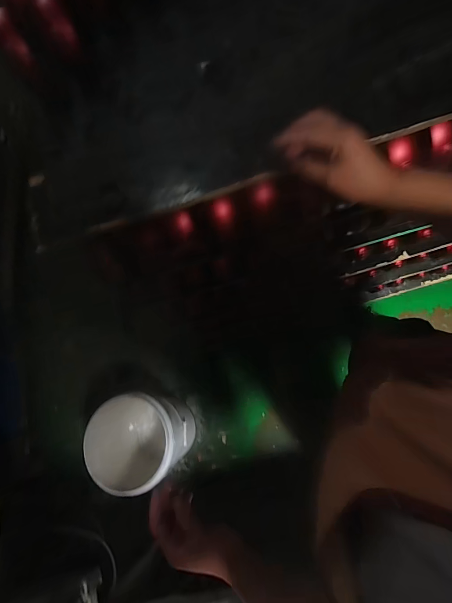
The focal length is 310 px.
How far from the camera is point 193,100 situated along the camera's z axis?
1.771 ft

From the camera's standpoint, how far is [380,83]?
465 mm

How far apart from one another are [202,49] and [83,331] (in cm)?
128.9

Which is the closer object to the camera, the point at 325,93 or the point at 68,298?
the point at 325,93

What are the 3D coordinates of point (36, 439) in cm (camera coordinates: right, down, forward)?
(-79.8, 58.0, 131.6)

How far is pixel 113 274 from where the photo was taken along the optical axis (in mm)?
1518

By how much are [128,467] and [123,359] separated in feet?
1.809

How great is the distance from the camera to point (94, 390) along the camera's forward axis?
1.539m

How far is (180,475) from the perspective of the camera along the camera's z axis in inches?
49.34

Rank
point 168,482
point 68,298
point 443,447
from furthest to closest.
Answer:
point 68,298 → point 168,482 → point 443,447

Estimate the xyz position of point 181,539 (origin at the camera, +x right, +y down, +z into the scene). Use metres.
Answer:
(-0.055, 0.293, 0.384)

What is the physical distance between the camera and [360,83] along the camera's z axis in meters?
0.470

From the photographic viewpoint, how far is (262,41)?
0.541 metres

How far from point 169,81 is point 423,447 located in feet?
2.099

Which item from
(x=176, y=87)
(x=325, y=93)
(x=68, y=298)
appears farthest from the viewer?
(x=68, y=298)

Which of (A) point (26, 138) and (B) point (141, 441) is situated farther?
(A) point (26, 138)

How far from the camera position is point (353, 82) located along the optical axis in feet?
1.553

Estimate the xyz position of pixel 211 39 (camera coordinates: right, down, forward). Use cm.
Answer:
(-2.6, -47.2, 56.2)

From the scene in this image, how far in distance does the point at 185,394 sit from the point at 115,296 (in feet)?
1.914

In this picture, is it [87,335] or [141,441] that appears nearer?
[141,441]

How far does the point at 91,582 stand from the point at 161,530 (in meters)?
0.499

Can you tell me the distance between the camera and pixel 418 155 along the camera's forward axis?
0.517 metres

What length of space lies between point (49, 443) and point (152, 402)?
67.9 cm
